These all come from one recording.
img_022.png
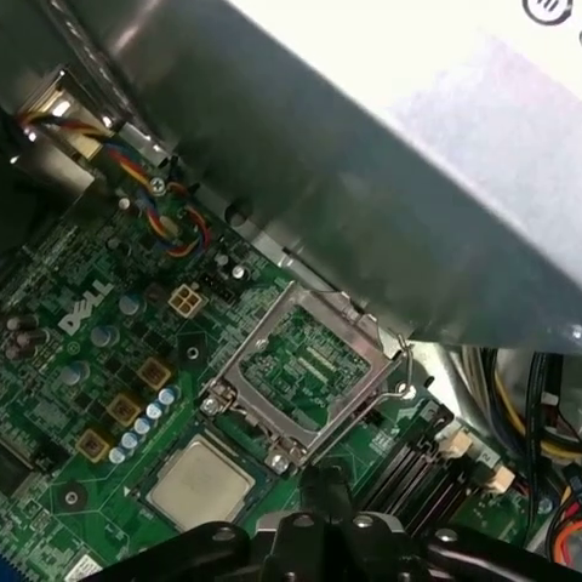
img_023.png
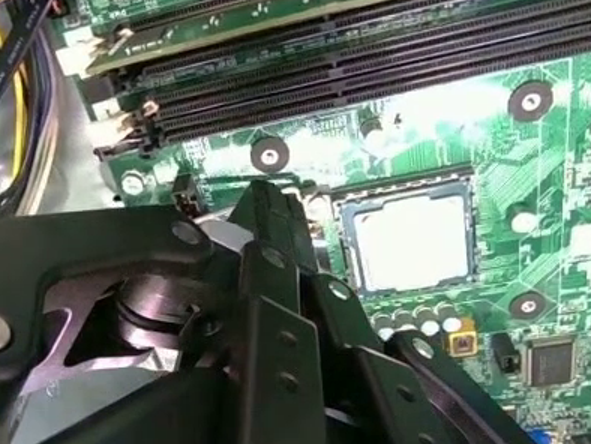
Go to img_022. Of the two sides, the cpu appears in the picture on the left.
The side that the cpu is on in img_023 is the right.
